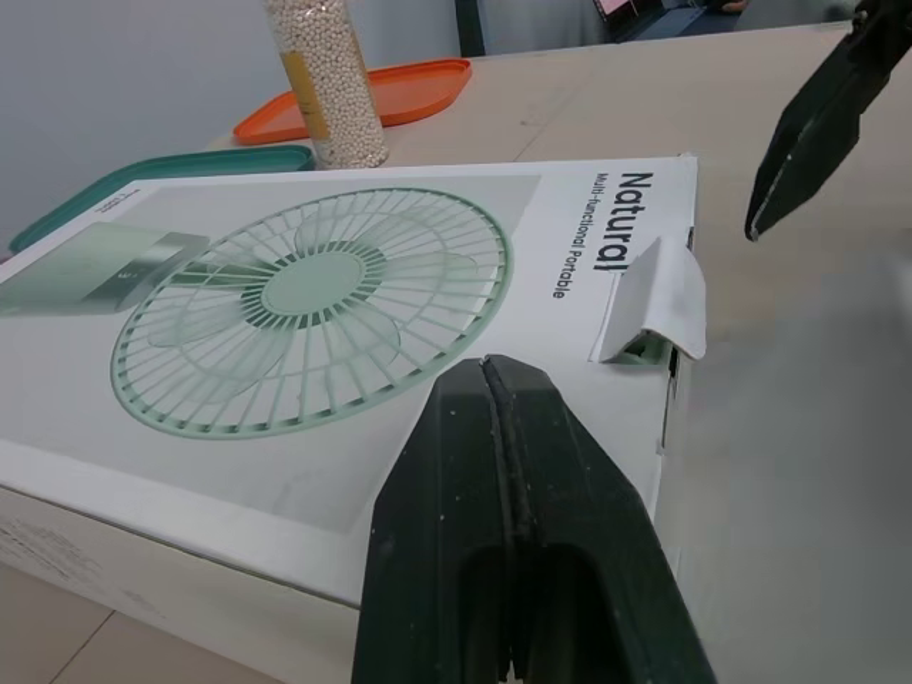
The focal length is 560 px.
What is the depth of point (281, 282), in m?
0.164
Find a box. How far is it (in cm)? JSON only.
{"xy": [225, 345], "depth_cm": 14.6}
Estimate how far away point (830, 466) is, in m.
0.172
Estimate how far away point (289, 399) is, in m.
0.125
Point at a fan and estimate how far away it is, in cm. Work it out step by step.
Pixel: (318, 312)
Endpoints: (117, 395), (503, 234)
Span in pixels = √((503 - 117)² + (395 - 234)²) = 418 px
Actual span ≈ 11.0 cm
Distance = focal length × actual span / span in pixels = 560 × 11.0 / 418 = 14.7 cm
